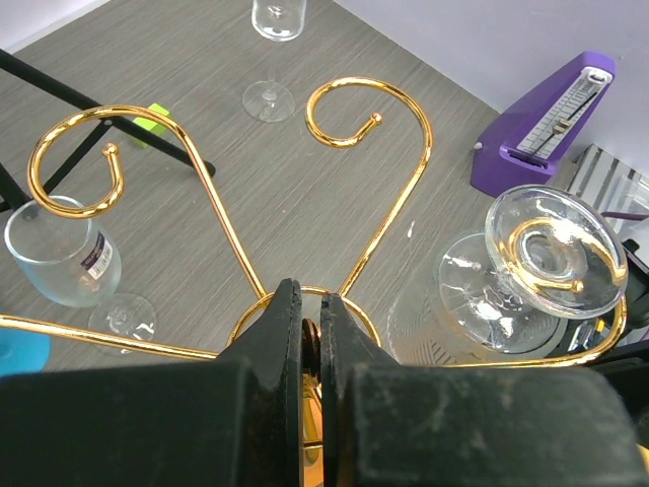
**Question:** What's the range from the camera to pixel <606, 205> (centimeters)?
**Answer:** 65.1 centimetres.

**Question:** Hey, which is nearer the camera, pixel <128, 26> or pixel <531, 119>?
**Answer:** Pixel <531, 119>.

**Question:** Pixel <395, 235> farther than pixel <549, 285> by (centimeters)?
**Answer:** 40.4 centimetres.

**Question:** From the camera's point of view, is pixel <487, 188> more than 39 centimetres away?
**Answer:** Yes.

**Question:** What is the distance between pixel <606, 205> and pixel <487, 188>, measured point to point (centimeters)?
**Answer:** 20.0 centimetres.

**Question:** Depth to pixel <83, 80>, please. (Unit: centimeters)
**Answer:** 57.3 centimetres.

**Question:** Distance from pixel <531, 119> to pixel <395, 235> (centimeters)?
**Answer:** 22.0 centimetres.

